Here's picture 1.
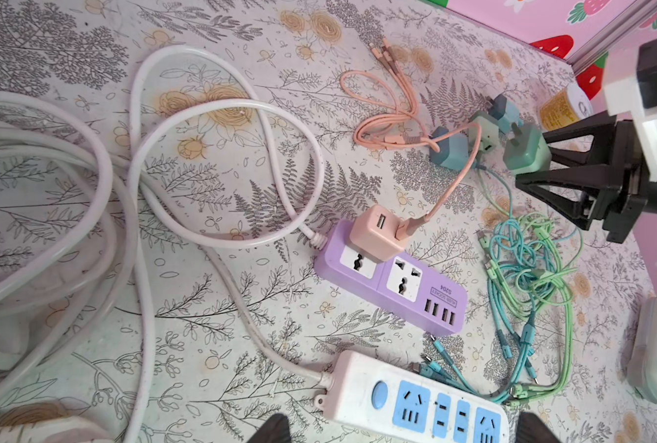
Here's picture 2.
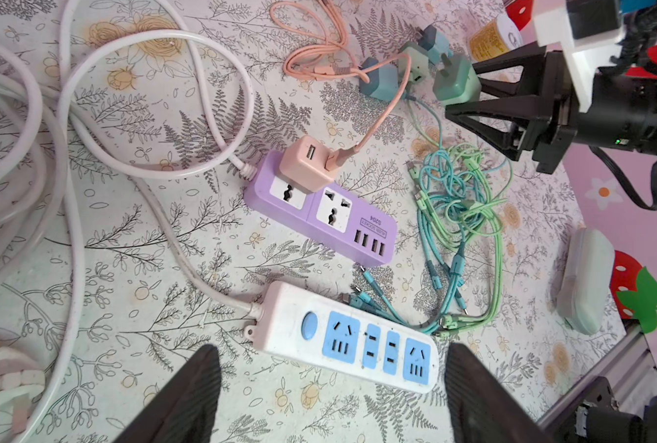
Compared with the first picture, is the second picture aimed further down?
yes
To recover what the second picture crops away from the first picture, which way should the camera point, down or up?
up
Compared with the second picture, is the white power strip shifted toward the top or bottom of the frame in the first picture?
bottom
